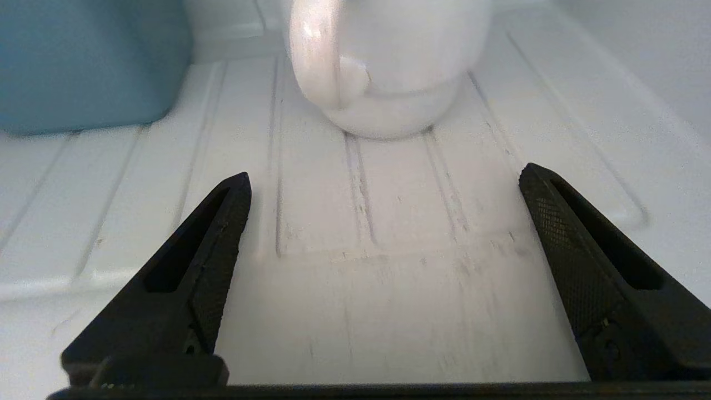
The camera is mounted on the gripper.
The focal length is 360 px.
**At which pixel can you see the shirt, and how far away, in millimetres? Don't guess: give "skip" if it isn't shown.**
skip

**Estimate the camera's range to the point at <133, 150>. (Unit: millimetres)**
about 166 millimeters

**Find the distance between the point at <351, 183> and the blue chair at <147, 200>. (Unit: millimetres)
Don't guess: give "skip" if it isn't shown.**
skip

